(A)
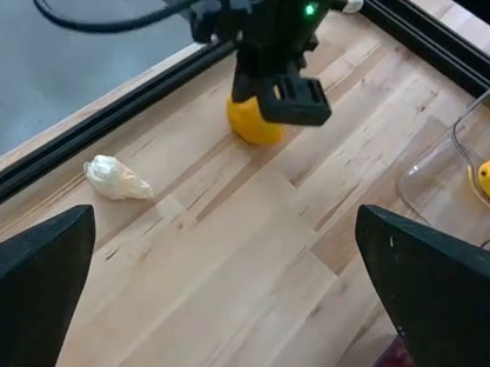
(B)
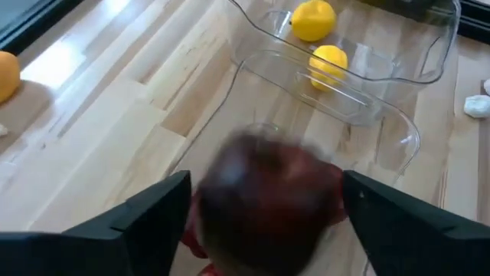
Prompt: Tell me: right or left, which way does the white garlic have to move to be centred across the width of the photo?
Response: Left

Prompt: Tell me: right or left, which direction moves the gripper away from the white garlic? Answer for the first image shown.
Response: Right

